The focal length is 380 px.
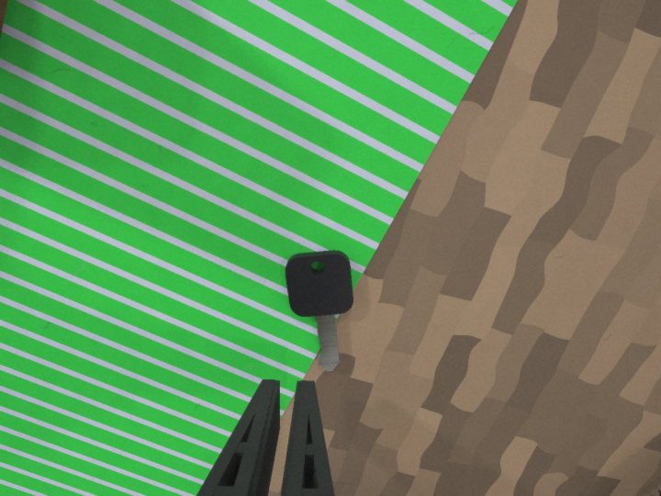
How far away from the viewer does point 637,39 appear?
93 millimetres

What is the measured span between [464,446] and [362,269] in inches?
3.01

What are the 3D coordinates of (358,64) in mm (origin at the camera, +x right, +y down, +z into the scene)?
(7, -46, 95)

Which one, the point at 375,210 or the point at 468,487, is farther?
the point at 468,487

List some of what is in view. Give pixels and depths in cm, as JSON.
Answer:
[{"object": "key", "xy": [320, 296], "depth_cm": 11.1}]

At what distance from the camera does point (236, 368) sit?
12.3cm

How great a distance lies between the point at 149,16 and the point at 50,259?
0.241ft

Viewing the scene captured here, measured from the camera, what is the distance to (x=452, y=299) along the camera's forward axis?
115 mm

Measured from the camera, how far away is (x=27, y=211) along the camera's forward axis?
0.352 ft

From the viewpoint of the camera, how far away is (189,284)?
114 mm

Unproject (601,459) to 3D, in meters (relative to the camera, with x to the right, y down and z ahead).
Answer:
(0.096, 0.075, 0.134)

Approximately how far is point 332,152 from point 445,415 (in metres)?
0.095

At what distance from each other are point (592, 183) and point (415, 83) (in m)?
0.056

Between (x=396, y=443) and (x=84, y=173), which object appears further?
(x=396, y=443)

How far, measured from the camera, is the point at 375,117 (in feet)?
0.325

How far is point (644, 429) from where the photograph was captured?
0.427 feet

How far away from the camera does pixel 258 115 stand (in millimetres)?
99
